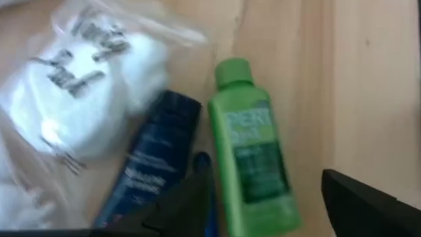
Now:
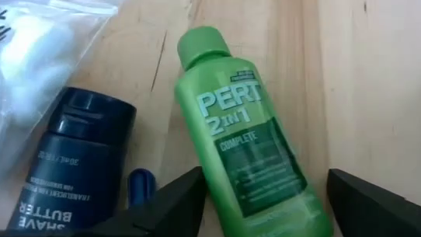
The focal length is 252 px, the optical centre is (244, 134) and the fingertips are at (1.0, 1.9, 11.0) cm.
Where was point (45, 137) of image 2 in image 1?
[146, 124]
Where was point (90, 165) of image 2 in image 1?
[173, 145]
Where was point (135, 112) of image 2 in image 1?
[201, 108]
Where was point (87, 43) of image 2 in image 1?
[178, 58]
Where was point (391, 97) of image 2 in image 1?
[380, 113]
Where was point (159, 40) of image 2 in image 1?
[212, 49]
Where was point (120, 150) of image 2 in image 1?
[191, 136]
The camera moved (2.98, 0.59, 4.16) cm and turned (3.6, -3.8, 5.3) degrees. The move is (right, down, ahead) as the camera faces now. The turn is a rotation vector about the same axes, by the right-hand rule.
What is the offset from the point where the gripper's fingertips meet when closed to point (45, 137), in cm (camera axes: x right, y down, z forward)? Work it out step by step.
In image 1: (146, 124)
Lens distortion: small
With the camera's turn undone = (146, 124) rotated by (-3.6, 3.8, -5.3) degrees = (165, 148)
Shift in x = 165 − 45 = 120 px
Pixels from centre = 165 − 244 = -79 px
Depth = (focal length × move right − pixels from centre × move ahead) / shift = (252 × 2.98 − (-79) × 4.16) / 120 = (750.96 − (-328.64)) / 120 = 1079.6 / 120 = 9.0 cm
Right of the camera = (x − centre x) × depth / focal length = (45 − 244) × 9.0 / 252 = -7.1 cm
Down from the camera = (y − centre y) × depth / focal length = (137 − 134) × 9.0 / 252 = 0.1 cm
Offset = (right, down, depth) − fingertips = (-7.1, 0.1, 9.0) − (1.0, 1.9, 11.0) = (-8.1, -1.8, -2.0) cm
Between the fingers? no
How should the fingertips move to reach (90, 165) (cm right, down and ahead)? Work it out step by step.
In image 1: (173, 145)
Lens distortion: small
With the camera's turn undone = (173, 145) rotated by (-3.6, 3.8, -5.3) degrees = (192, 166)
Shift in x = 192 − 90 = 102 px
Pixels from centre = 192 − 244 = -52 px
Depth = (focal length × move right − pixels from centre × move ahead) / shift = (252 × 2.98 − (-52) × 4.16) / 102 = (750.96 − (-216.32)) / 102 = 967.28 / 102 = 9.5 cm
Right of the camera = (x − centre x) × depth / focal length = (90 − 244) × 9.5 / 252 = -5.8 cm
Down from the camera = (y − centre y) × depth / focal length = (165 − 134) × 9.5 / 252 = 1.2 cm
Offset = (right, down, depth) − fingertips = (-5.8, 1.2, 9.5) − (1.0, 1.9, 11.0) = (-6.8, -0.7, -1.5) cm
Between the fingers? no
